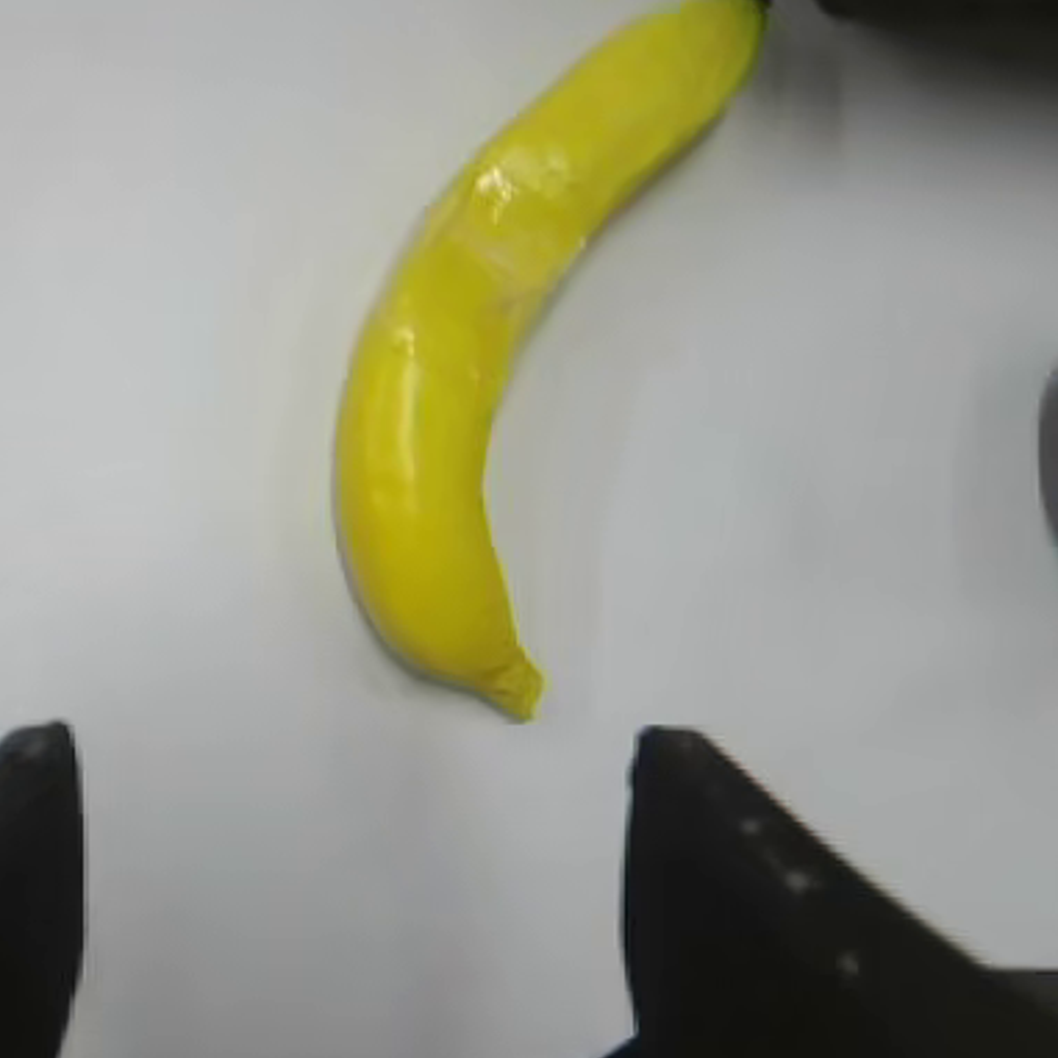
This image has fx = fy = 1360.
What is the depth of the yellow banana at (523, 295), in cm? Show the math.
Actual span ≈ 15.2 cm
Edge pixels: (401, 659), (611, 35)
Apparent span = sqrt((611 - 401)^2 + (659 - 35)^2) = 658 px
Distance from the camera = focal length * actual span / apparent span = 1360 * 15.2 / 658 = 31.4 cm
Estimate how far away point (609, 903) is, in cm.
30.7
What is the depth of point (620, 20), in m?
0.34
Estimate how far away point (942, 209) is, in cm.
33.9
